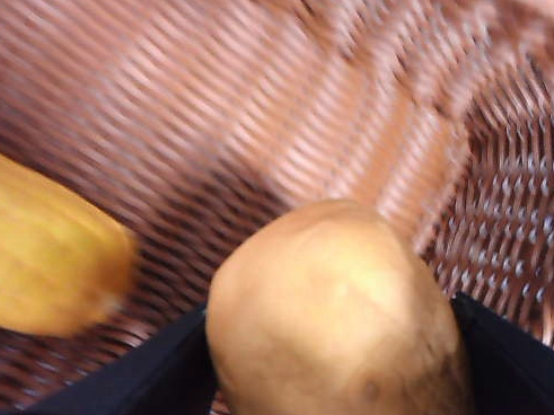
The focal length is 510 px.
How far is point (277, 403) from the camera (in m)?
0.09
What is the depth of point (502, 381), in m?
0.10
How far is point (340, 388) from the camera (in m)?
0.09
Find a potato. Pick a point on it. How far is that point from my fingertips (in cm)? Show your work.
Where the fingertips would meet: pixel (338, 310), depth ~ 13.3 cm
Potato: pixel (336, 350), depth ~ 8.9 cm
Ahead = object depth - fingertip depth = 8.9 - 13.3 = -4.4 cm
Right of the fingertips ~ 0.0 cm
Down from the fingertips ~ -0.2 cm
Straight-line distance = sqrt(ahead**2 + right**2 + down**2) = sqrt((-4.4)**2 + 0.0**2 + (-0.2)**2) = 4.4 cm
